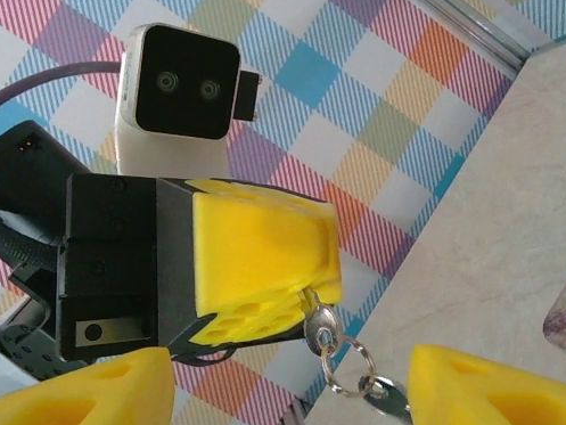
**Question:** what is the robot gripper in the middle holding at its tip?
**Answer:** it's holding a key that's on a ring with another one.

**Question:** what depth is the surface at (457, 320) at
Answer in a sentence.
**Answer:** The surface at (457, 320) sits about 20.7 inches away.

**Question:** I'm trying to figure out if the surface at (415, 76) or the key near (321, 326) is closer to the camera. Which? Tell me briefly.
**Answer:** Going with the key near (321, 326).

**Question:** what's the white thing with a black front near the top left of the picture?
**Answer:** it looks like a small camera with two lenses.

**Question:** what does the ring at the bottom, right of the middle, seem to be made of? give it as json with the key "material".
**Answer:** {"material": "metal"}

